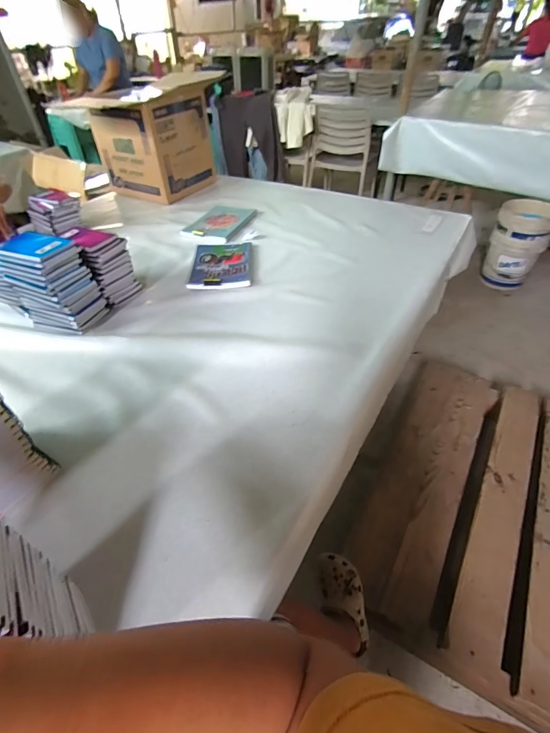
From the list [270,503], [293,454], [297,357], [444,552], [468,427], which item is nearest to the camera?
[270,503]

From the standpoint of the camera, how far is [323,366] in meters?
0.634

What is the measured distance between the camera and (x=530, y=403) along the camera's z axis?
1.383 m

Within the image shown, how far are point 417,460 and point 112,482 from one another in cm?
101.6

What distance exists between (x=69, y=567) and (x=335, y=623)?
72.6cm

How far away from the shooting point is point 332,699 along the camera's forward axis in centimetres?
20.7

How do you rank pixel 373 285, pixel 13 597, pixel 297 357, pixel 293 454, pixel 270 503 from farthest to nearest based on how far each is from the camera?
pixel 373 285 → pixel 297 357 → pixel 293 454 → pixel 270 503 → pixel 13 597

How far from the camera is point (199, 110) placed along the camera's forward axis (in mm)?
1219

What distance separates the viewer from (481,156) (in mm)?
2128

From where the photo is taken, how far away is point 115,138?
120.1 centimetres

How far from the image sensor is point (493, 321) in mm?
1788

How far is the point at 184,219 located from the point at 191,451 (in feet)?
3.248

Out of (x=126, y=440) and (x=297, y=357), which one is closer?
(x=126, y=440)

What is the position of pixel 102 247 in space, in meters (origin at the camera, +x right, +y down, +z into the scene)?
(-0.359, -0.246, 0.743)

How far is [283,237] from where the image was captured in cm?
103.6

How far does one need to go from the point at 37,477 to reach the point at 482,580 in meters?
1.073

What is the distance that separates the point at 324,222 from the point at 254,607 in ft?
3.397

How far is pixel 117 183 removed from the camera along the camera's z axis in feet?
4.363

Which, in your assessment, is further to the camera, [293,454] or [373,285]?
[373,285]

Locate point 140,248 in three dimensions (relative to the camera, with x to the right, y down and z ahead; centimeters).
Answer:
(-38.0, -33.3, 100.9)

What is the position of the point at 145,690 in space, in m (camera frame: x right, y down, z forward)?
(-0.064, 0.159, 0.171)

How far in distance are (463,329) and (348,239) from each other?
1.106 m
